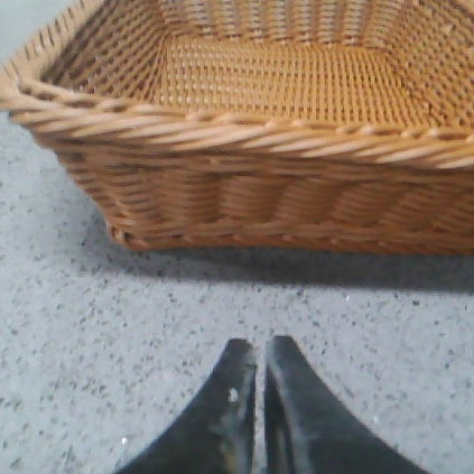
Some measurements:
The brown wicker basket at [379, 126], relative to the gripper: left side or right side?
right
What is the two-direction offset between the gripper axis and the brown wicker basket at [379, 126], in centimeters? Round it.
4 to the right; 4 up
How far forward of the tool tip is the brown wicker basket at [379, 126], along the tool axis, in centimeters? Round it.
9
